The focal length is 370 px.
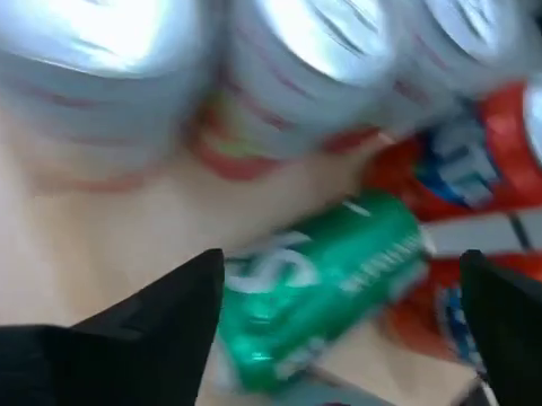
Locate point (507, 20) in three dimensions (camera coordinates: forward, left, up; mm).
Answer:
(152, -105, 82)

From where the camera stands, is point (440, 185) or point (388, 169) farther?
point (388, 169)

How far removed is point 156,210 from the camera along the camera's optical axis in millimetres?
230

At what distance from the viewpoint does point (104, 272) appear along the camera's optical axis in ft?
0.75

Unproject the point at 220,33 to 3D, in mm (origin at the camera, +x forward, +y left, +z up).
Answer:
(106, 14, 48)

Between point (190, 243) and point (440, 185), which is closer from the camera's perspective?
point (440, 185)

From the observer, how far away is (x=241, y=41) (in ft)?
0.36

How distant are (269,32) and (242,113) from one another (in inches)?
1.40

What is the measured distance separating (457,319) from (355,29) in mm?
148

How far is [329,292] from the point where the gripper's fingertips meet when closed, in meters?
0.06

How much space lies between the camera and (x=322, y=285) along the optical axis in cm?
16.0

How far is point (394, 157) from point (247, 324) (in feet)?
0.45

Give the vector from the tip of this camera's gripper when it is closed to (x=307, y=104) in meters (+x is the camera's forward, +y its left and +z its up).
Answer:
(0.008, 0.010, 0.051)

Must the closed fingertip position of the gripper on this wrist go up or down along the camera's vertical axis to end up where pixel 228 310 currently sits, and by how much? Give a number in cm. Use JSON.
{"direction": "down", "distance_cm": 2.4}

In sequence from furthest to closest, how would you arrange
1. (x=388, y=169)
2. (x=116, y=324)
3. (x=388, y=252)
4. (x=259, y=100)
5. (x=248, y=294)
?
1. (x=388, y=169)
2. (x=388, y=252)
3. (x=248, y=294)
4. (x=259, y=100)
5. (x=116, y=324)

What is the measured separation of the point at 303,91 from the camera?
0.11m

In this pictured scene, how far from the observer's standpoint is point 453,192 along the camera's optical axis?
0.597 ft

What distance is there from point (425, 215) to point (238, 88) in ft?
0.46

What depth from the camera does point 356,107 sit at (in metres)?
0.12

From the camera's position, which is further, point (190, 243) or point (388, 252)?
point (190, 243)

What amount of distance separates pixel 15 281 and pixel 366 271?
18.9 cm

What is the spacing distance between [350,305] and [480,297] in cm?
8.5

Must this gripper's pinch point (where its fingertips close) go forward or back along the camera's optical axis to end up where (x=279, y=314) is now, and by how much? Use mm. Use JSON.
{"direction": "forward", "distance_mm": 45}

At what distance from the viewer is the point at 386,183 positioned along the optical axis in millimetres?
227

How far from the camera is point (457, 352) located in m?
0.18

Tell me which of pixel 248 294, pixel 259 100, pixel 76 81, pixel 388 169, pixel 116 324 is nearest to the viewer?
pixel 116 324

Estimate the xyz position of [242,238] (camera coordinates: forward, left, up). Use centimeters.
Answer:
(23.1, 1.7, -2.2)
